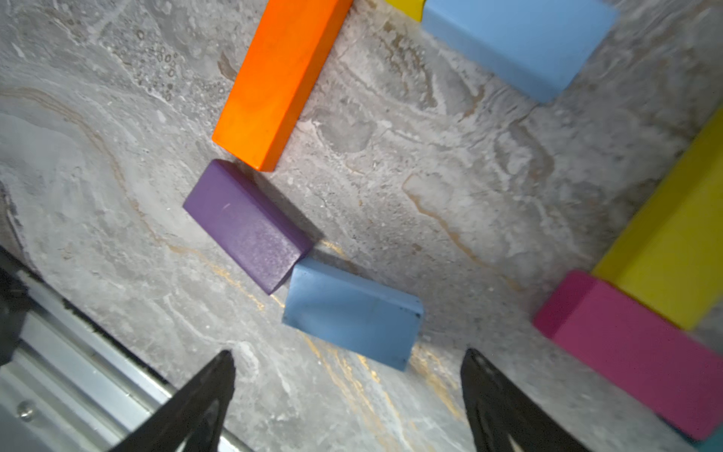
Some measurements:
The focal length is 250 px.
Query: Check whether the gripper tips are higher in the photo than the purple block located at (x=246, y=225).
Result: no
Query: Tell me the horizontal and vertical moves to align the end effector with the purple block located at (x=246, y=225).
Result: 5.0 cm left and 3.3 cm up
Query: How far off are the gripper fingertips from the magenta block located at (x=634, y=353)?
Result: 10.5 cm
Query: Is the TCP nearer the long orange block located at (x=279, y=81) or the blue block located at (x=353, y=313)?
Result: the blue block
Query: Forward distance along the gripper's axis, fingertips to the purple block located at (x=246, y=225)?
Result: 4.3 cm
